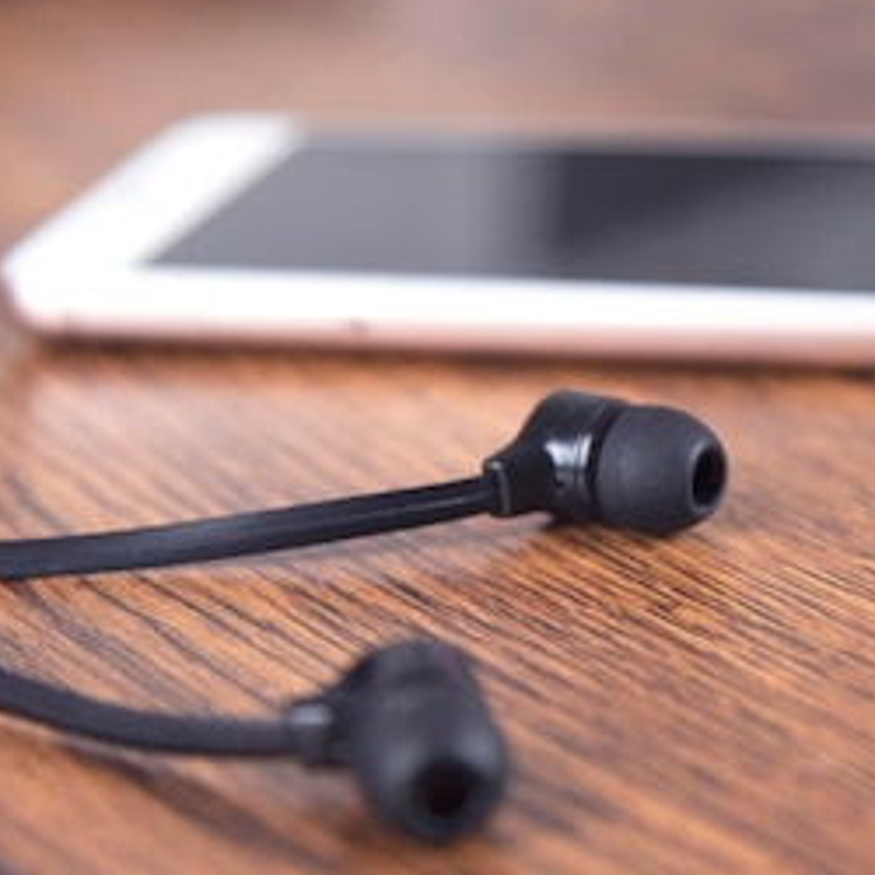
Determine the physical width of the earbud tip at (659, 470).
About 12mm, judging by the image.

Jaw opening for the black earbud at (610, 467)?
I'd say 11mm.

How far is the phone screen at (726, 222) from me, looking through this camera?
About 352mm from the camera.

